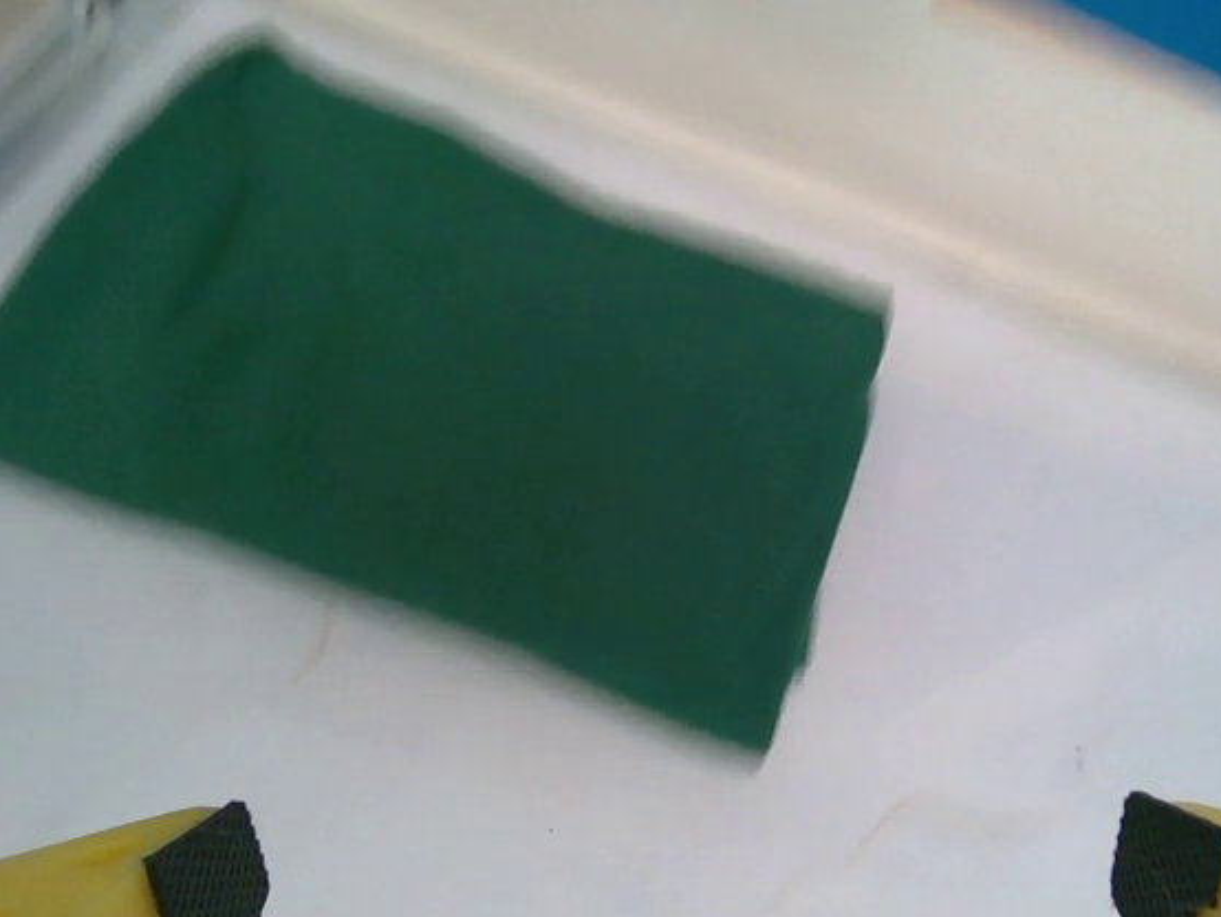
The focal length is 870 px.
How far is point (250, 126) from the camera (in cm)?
36.6
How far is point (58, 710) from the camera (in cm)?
26.7
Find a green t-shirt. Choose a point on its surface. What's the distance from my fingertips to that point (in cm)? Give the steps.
Where the fingertips would meet: pixel (683, 850), depth ≈ 9.4 cm
Green t-shirt: pixel (450, 452), depth ≈ 33.3 cm
Ahead = object depth - fingertip depth = 33.3 - 9.4 = 23.9 cm
Right of the fingertips ≈ -8.5 cm
Down from the fingertips ≈ -6.4 cm
Total distance = √(ahead² + right² + down²) = √(23.9² + (-8.5)² + (-6.4)²) = 26.2 cm
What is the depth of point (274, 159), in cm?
36.5
